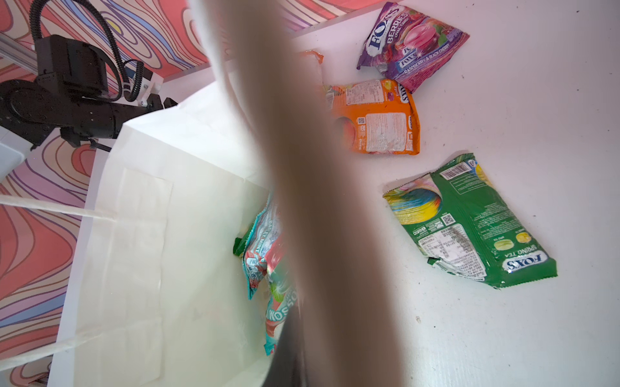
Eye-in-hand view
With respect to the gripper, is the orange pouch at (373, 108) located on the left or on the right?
right
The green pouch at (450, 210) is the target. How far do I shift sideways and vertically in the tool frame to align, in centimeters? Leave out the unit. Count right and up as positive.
[20.2, -5.8]
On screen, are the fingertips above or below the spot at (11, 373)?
Above
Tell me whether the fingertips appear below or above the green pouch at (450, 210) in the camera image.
Below
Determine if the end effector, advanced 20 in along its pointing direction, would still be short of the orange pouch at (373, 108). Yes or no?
No
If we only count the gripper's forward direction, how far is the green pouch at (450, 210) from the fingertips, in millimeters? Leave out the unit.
177
